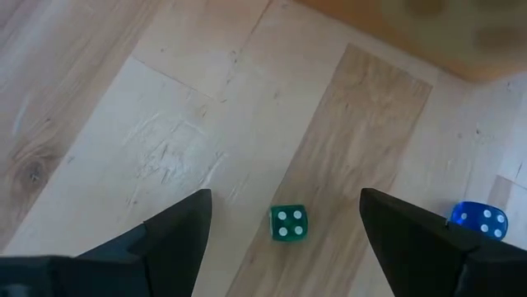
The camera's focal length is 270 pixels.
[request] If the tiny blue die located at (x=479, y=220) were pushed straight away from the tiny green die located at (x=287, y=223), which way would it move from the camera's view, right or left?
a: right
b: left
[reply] a
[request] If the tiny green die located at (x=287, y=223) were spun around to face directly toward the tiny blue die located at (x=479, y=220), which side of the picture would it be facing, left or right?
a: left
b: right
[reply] b
